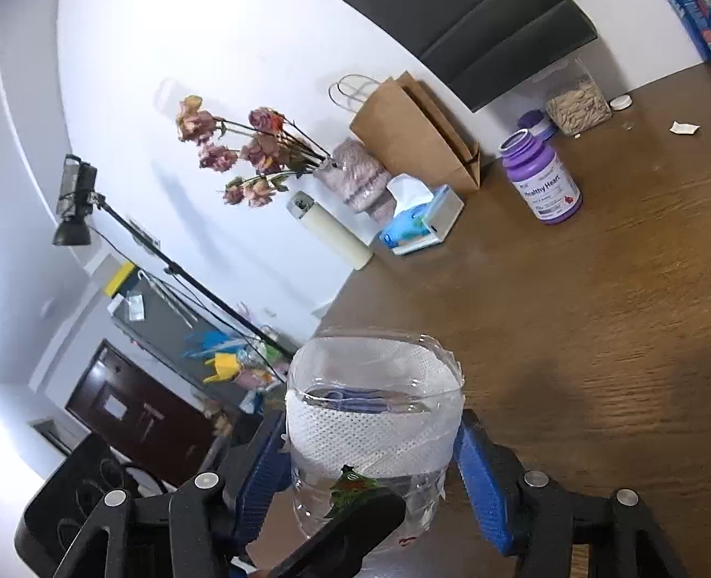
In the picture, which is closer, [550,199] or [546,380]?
[546,380]

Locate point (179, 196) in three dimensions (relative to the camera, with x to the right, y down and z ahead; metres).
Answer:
(-0.800, -0.440, 1.334)

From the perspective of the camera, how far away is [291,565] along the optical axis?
0.075 m

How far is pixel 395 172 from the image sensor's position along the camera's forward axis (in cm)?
70.4

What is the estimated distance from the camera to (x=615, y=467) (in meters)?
0.123

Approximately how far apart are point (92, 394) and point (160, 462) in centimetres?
122.9

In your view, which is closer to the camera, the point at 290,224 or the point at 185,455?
the point at 290,224

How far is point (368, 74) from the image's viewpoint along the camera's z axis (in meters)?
0.589

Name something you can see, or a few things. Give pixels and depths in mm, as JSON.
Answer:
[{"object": "cup", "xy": [371, 431], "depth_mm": 92}]

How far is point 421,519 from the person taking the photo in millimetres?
100

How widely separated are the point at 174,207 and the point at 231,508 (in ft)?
5.484

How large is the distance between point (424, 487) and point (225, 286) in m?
2.009

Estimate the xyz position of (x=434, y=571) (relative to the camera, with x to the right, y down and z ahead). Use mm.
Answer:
(52, 188, 160)

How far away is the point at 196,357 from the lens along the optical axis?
8.397ft

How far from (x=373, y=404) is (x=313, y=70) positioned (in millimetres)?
756

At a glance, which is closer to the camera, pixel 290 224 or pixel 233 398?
pixel 290 224

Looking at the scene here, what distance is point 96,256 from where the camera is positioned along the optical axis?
265.9 cm

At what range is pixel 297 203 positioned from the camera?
73.9 cm
